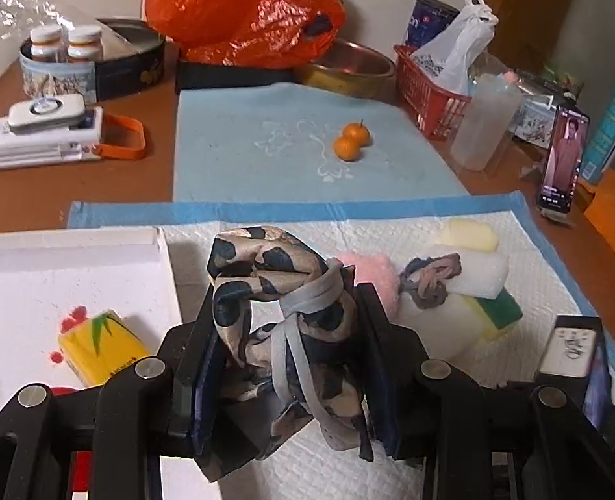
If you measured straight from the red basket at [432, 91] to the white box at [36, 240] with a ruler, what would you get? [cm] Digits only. 57.5
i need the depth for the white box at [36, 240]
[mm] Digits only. 282
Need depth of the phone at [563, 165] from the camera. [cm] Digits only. 51.9
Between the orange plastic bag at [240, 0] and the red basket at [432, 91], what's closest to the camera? orange plastic bag
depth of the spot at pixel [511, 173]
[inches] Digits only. 24.3
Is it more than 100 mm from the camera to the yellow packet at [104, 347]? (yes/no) yes
